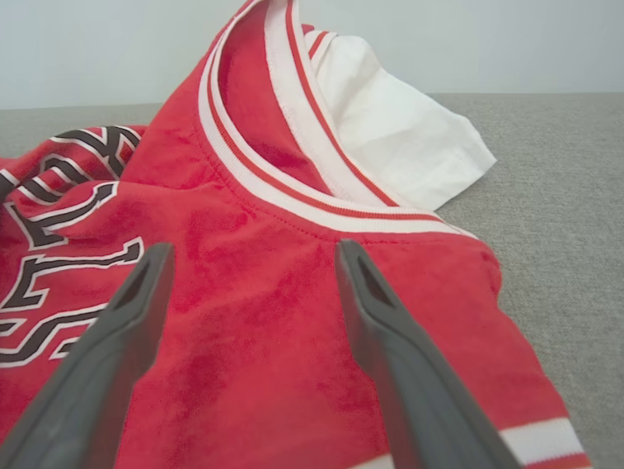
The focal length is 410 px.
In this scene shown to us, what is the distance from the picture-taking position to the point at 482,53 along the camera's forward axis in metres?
0.469

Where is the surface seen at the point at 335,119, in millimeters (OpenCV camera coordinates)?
(11, -58, 209)

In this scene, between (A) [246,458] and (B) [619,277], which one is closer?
(A) [246,458]

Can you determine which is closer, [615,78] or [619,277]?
[619,277]

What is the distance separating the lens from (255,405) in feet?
0.397

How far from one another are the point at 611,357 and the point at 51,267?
21.5 centimetres

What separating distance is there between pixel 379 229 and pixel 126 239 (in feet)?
0.348

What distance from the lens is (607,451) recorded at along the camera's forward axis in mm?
119

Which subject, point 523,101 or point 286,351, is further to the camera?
point 523,101

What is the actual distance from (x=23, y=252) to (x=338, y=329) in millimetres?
148

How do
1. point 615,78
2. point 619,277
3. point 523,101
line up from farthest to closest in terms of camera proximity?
point 615,78 → point 523,101 → point 619,277

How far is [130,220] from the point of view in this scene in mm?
167

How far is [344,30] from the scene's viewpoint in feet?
1.542

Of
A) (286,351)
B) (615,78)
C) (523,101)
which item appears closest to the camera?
(286,351)

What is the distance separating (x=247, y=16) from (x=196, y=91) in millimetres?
49

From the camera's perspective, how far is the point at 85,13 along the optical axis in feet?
1.581

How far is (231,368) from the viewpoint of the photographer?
0.427ft

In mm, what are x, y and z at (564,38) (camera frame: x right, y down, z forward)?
(264, -206, 452)

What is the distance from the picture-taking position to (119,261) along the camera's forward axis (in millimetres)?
164

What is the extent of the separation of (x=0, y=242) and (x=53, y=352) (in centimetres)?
7.2

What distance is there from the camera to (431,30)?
18.15 inches

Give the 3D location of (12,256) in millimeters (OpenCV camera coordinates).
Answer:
(-139, 10, 172)

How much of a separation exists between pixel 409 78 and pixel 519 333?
1.364 feet
